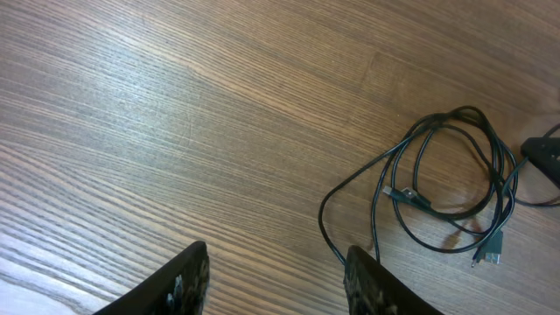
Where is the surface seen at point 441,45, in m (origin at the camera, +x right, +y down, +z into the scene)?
(0.174, -0.123, 0.304)

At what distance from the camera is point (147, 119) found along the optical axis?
262 millimetres

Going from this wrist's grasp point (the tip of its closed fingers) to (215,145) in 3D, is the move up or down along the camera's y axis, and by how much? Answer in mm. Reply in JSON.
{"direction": "up", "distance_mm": 46}

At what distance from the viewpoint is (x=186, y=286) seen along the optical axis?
2.91 inches

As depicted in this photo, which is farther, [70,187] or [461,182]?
[461,182]

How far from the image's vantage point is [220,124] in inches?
10.69

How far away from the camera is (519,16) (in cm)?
31.8

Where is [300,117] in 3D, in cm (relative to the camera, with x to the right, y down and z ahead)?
(2.0, -4.0, 28.2)

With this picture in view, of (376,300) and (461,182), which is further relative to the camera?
(461,182)

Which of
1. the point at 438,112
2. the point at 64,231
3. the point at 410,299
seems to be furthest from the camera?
the point at 438,112

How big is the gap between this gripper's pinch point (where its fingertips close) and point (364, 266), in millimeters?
31

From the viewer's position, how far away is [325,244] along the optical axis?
284 millimetres

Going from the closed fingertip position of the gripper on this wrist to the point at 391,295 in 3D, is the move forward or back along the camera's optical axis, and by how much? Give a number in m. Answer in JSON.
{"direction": "back", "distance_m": 0.034}

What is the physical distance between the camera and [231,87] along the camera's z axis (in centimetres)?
27.3

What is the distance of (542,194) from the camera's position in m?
0.32

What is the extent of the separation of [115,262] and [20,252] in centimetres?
7.9

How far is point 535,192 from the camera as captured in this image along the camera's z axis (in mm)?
319

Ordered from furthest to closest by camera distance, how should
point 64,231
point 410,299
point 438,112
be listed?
point 438,112, point 64,231, point 410,299

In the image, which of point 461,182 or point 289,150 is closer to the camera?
point 289,150

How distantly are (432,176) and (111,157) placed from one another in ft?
1.05

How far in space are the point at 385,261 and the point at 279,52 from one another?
0.784 feet

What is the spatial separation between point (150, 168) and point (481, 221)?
1.150ft

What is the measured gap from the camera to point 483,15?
0.31 m

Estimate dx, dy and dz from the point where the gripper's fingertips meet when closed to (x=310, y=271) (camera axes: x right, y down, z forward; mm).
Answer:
(30, 79, 187)

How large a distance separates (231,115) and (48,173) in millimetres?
171

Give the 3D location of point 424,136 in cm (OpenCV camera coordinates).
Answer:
(15.3, -2.3, 30.0)

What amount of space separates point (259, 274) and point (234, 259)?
0.03 m
